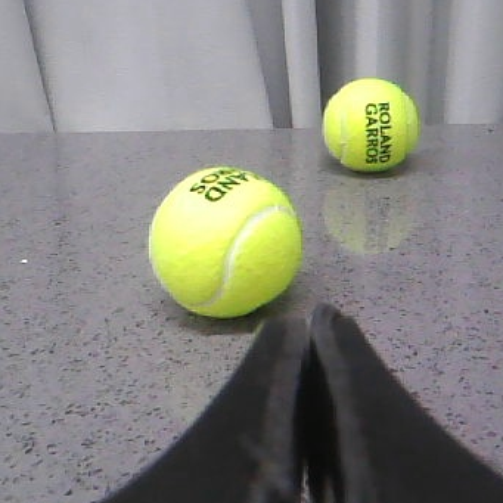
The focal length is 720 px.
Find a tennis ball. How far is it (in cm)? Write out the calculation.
Location: (224, 236)
Opposite edges: (149, 241), (301, 241)
Apparent size = 301 − 149 = 152 px
Actual size ≈ 6.8 cm
Depth = focal length × actual size ÷ apparent size = 720 × 6.8 ÷ 152 = 32.2 cm
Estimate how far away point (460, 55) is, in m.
0.641
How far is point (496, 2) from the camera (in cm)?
62.1
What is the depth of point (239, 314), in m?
0.326
